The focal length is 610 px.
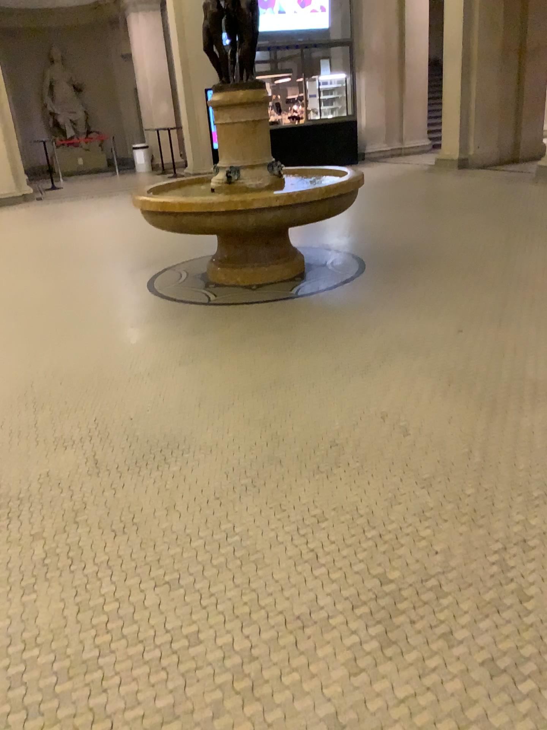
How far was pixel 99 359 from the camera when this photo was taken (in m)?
3.77

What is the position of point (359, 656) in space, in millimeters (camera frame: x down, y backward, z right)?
(789, -1600, 229)

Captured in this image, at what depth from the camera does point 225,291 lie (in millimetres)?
4602

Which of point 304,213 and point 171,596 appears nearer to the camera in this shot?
point 171,596

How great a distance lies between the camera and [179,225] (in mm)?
4523

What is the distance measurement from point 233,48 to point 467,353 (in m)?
3.14

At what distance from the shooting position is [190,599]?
1837 millimetres

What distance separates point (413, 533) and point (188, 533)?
778 mm

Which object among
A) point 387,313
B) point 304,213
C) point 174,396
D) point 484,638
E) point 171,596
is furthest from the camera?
point 304,213

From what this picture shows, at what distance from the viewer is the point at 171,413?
9.88ft

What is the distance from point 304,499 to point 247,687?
32.0 inches

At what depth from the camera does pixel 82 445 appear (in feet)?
9.18

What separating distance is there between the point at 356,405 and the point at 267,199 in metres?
2.18

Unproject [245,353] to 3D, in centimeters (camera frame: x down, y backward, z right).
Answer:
(-2, -364, -16)

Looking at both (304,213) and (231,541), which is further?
(304,213)

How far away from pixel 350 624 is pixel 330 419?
1.21 metres

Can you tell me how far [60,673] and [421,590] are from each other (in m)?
1.04

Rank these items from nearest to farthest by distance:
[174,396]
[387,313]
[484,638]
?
[484,638] → [174,396] → [387,313]

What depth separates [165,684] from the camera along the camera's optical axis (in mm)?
1570

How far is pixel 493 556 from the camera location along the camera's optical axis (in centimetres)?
190

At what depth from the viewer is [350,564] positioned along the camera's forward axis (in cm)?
192

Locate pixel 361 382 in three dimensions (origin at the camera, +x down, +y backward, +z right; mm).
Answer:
(130, -3143, 465)

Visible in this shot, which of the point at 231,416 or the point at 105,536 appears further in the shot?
the point at 231,416
